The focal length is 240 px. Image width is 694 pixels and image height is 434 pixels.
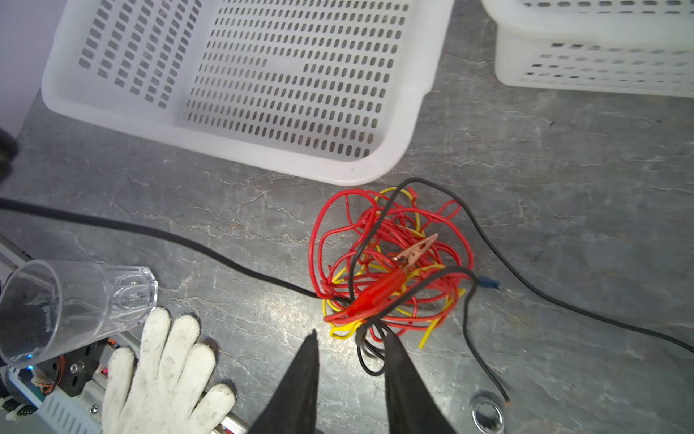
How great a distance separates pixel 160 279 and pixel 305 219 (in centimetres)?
19.5

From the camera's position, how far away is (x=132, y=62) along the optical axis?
272mm

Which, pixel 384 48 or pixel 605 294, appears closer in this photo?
pixel 605 294

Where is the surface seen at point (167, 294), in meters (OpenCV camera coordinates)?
(-0.214, 0.094, 0.284)

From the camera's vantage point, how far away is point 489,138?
0.227m

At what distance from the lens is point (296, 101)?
10.80 inches

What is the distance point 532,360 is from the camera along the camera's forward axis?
19.5 cm

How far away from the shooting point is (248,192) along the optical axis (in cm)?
27.9

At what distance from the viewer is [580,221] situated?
201mm

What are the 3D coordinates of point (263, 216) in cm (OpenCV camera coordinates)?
(-9.6, 0.9, 27.0)

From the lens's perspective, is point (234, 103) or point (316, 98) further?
point (234, 103)

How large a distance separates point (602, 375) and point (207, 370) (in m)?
0.349

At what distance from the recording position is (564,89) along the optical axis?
219mm

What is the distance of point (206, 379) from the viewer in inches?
9.96

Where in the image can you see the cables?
[390, 263]

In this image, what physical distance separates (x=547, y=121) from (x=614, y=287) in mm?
137

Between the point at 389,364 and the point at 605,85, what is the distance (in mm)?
260

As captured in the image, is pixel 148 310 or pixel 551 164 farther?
pixel 148 310
